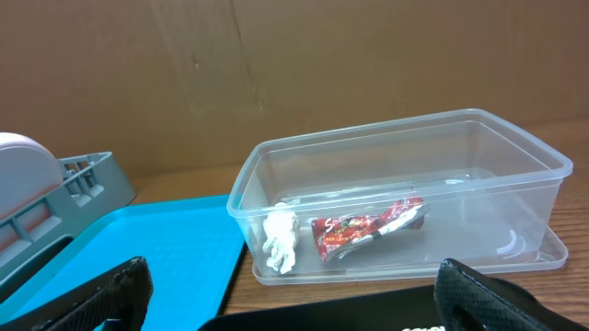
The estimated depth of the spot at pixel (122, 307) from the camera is 0.08 m.
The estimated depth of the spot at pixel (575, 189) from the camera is 0.37 m.
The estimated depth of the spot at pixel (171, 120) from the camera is 0.64 m.
